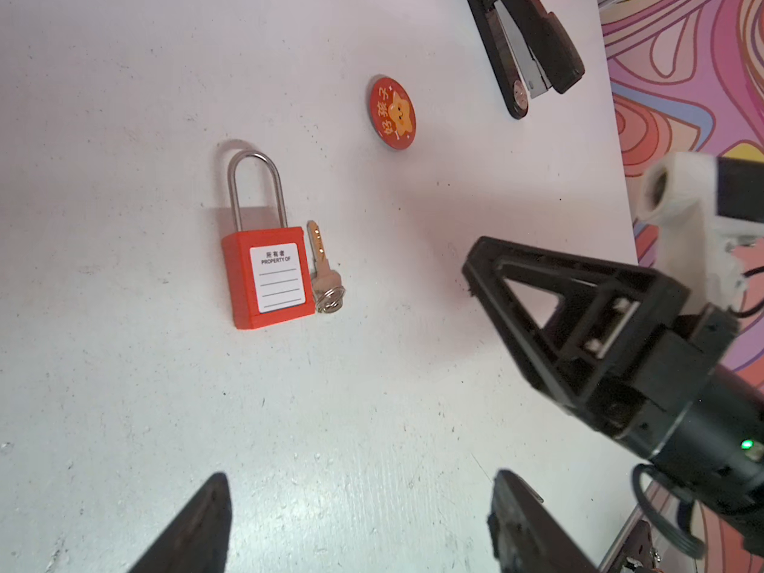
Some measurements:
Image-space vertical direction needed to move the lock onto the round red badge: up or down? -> up
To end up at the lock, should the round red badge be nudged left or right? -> left
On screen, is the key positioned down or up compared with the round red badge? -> down
